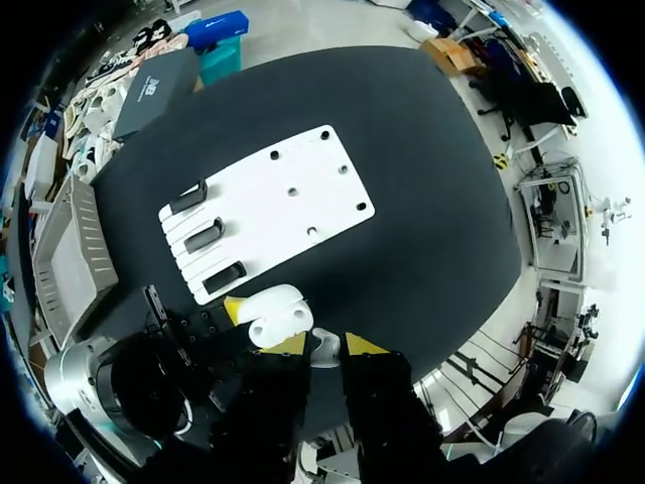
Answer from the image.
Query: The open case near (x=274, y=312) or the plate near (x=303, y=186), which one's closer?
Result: The open case.
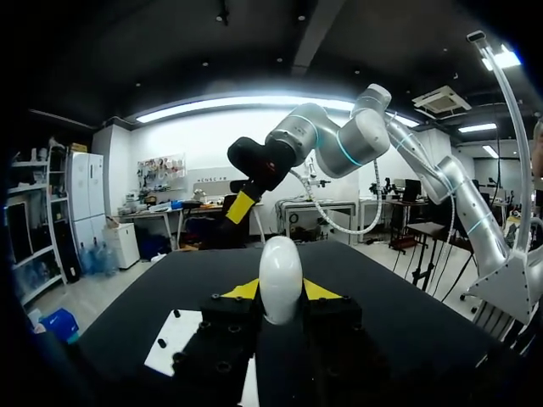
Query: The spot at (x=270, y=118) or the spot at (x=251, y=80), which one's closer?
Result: The spot at (x=251, y=80).
